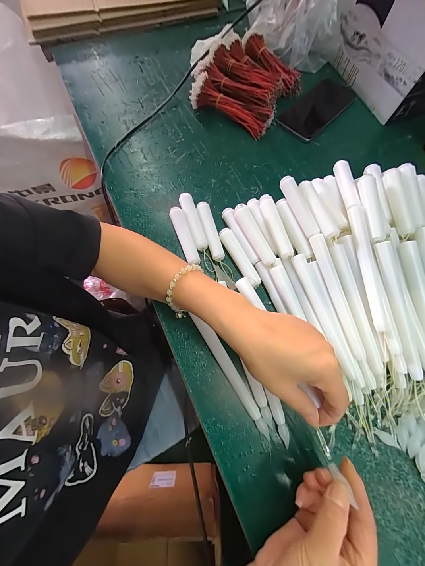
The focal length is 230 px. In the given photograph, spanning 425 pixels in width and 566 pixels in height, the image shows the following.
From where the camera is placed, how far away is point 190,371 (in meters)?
0.27

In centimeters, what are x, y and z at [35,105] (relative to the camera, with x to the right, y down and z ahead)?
(-46.7, -46.8, 60.7)

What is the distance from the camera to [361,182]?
0.29 metres

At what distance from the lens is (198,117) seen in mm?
414

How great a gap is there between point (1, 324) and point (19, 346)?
2.3 centimetres

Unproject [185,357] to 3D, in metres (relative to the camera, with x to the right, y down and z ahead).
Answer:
(-0.033, 0.090, 0.279)

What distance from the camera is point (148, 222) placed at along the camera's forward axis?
341mm

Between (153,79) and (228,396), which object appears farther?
(153,79)

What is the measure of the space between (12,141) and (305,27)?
1.779 ft

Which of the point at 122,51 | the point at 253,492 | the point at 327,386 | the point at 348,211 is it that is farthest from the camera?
the point at 122,51

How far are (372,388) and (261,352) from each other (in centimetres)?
16.1

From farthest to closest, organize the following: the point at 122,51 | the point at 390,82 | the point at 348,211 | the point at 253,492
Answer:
the point at 122,51, the point at 390,82, the point at 348,211, the point at 253,492

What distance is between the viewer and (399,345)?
0.785ft

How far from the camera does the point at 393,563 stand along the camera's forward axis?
0.725ft

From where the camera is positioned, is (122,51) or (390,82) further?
(122,51)

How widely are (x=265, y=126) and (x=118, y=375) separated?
1.605ft

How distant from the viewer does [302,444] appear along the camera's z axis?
0.835ft

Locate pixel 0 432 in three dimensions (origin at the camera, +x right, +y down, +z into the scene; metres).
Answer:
(-0.161, 0.114, 0.176)

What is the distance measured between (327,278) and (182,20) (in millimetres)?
587

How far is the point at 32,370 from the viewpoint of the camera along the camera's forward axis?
0.21 m

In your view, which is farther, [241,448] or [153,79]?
[153,79]

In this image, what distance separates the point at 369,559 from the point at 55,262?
34.9cm

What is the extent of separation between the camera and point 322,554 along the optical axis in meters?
0.17
